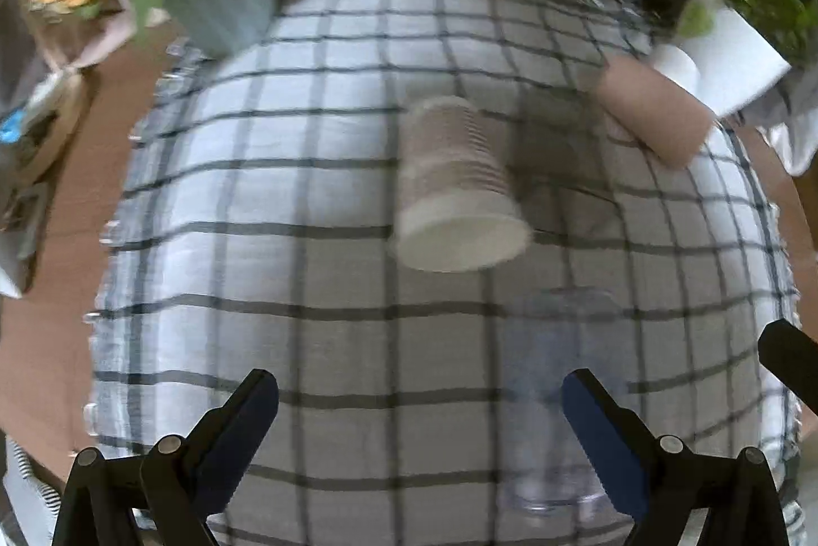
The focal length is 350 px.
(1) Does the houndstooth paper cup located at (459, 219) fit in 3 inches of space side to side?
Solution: Yes.
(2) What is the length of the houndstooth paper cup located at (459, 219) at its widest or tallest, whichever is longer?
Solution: 4.2 inches or so.
